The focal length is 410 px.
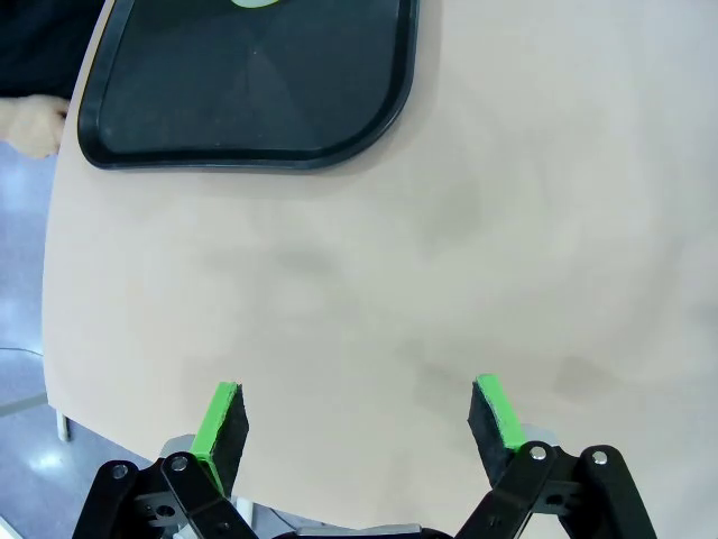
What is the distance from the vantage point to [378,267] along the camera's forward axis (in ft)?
0.72

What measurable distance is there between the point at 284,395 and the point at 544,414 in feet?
0.50

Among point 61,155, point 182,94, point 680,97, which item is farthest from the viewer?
point 61,155

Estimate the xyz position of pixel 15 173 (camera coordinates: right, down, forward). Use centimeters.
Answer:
(-170.9, -51.2, 144.8)

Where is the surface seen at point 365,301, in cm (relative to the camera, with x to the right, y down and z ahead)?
(0.4, 1.4, 22.2)

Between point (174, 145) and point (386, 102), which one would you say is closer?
point (386, 102)

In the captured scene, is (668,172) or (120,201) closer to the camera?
(668,172)

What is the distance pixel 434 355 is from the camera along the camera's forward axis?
213mm

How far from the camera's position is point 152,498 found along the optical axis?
0.08 m

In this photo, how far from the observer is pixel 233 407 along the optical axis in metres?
0.12

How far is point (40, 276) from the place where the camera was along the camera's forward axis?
54.37 inches

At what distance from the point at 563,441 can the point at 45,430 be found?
2149mm

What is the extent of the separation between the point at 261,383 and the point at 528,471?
0.18 meters

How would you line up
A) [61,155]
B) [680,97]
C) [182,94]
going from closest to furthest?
[680,97], [182,94], [61,155]

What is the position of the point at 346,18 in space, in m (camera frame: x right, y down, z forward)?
(-0.008, -0.161, 0.219)

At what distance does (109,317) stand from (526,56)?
0.34 meters

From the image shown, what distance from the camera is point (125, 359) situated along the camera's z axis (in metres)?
0.26

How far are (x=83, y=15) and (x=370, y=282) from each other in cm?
42.1

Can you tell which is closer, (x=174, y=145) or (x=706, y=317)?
(x=706, y=317)

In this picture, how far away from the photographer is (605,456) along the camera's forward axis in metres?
0.09

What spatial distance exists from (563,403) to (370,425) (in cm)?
11.0

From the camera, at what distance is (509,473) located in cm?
8.3

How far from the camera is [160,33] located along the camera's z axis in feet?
0.83
